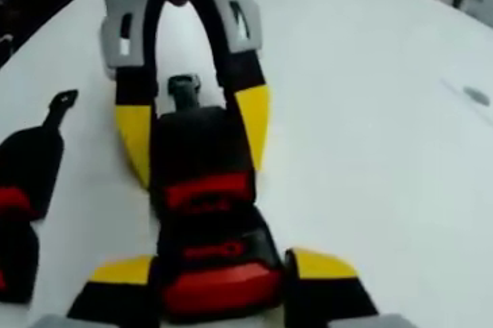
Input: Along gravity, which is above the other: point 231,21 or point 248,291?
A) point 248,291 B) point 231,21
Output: B
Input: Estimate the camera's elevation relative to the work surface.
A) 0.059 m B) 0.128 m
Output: B
